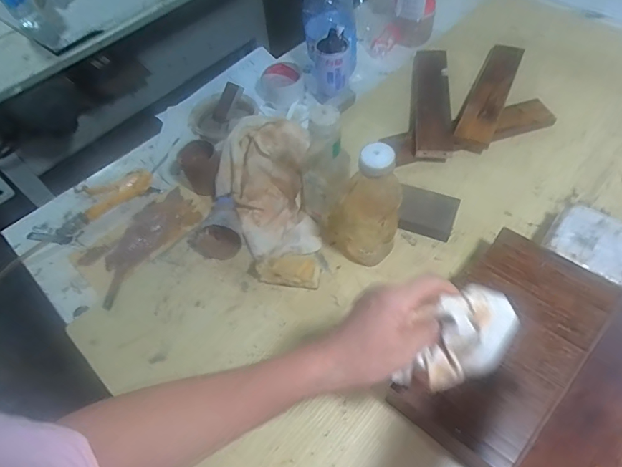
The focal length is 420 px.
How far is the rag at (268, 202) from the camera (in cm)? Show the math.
Edges: (257, 115), (276, 284)
Actual span ≈ 26.3 cm
Apparent span = √((276 - 257)² + (284 - 115)²) = 170 px
Distance from the camera = focal length × actual span / apparent span = 420 × 26.3 / 170 = 65.0 cm
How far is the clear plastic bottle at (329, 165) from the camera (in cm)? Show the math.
Edges: (331, 105), (321, 226)
Actual span ≈ 17.0 cm
Apparent span = √((331 - 321)² + (226 - 105)²) = 121 px
Distance from the camera = focal length × actual span / apparent span = 420 × 17.0 / 121 = 59.0 cm
